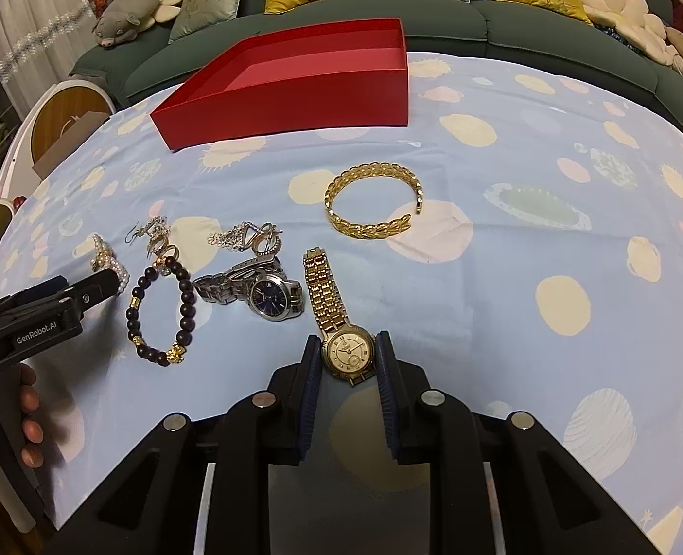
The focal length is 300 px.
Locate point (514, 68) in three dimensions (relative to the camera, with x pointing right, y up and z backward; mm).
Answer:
(220, 263, -264)

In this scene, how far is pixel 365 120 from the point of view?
211 mm

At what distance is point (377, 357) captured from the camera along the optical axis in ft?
0.38

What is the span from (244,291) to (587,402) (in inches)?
7.04

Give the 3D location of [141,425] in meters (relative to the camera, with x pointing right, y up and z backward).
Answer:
(-0.106, -0.080, -0.119)

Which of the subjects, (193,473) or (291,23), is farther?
(291,23)

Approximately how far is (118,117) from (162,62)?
71.1 centimetres

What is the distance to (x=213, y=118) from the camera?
22.0 cm

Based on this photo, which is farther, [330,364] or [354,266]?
[354,266]

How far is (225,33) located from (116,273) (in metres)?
1.09

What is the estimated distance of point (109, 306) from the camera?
164 millimetres

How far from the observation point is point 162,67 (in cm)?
79.4

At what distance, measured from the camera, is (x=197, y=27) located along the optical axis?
2.902ft

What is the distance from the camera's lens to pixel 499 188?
0.16 m

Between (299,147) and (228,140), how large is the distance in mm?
82

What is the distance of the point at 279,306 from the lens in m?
0.14

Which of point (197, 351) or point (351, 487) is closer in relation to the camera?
point (351, 487)
